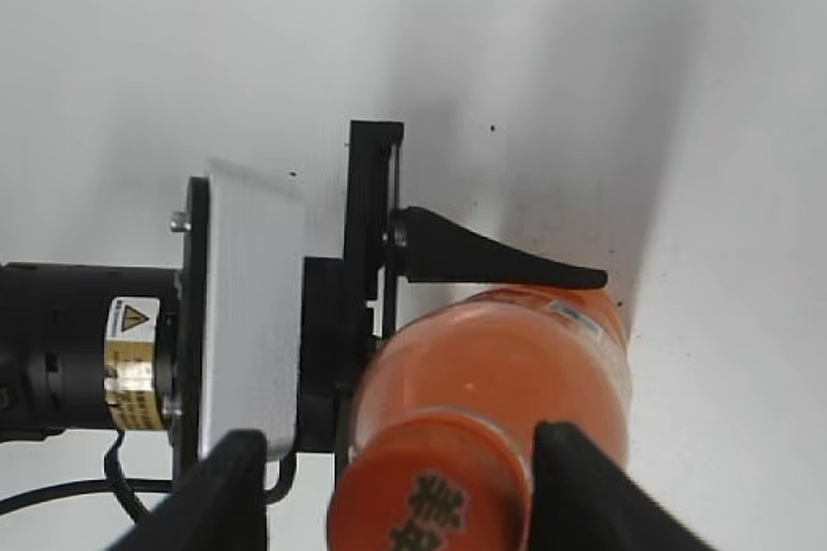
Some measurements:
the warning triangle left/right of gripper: left
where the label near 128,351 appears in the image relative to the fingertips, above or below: above
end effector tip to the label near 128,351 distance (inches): 6
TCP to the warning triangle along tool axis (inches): 5
